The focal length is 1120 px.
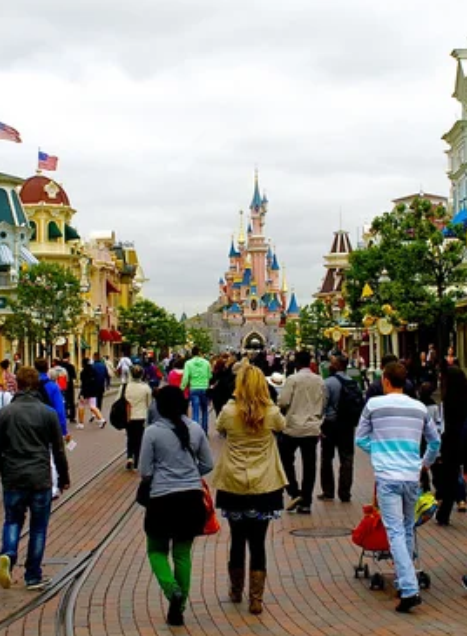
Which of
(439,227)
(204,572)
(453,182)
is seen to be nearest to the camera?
(204,572)

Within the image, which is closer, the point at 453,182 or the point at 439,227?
the point at 439,227

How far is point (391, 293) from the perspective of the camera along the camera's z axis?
1246 inches

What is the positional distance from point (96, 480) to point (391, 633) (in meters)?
9.86

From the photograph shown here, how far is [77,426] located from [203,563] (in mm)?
19566

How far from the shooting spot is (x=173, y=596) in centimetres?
764

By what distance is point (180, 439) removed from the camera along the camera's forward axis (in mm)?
7962

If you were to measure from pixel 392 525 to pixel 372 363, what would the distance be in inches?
1730

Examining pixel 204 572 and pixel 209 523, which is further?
pixel 204 572

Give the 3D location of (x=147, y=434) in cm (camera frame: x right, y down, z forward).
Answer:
(-61, 82, 797)

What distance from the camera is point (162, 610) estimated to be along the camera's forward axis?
8.16 metres

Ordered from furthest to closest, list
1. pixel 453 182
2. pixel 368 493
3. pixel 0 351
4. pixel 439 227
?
pixel 0 351, pixel 453 182, pixel 439 227, pixel 368 493

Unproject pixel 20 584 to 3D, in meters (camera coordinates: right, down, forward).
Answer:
(-1.72, 2.14, 9.12)

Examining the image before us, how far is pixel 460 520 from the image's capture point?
40.8ft

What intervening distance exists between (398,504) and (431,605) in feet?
2.68

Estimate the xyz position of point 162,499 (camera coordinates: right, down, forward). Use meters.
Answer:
(-0.49, 1.25, 7.79)

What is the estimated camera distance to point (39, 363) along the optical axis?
45.9 feet

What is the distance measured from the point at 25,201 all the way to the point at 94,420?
1702 inches

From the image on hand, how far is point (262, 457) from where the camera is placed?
8211mm

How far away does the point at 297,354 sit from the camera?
41.5 ft

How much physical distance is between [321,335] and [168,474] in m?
71.6

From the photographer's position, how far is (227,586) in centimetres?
906

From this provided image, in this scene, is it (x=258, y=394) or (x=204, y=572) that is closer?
(x=258, y=394)
